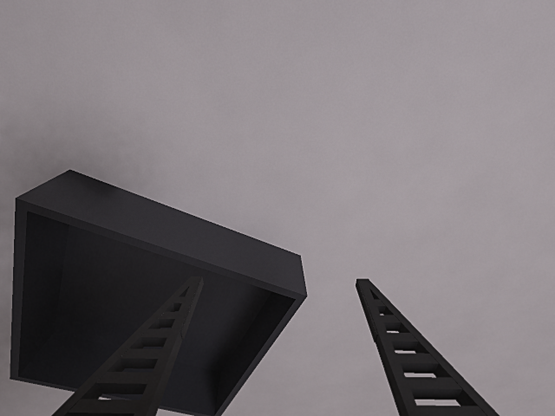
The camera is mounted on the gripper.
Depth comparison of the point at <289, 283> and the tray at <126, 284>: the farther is the tray at <126, 284>.
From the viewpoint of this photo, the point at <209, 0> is 132 mm away.
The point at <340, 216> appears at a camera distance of 193 mm.
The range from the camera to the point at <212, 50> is 143 mm.
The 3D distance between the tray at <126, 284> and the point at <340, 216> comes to 177 mm.
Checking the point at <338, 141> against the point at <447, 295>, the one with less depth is the point at <338, 141>.
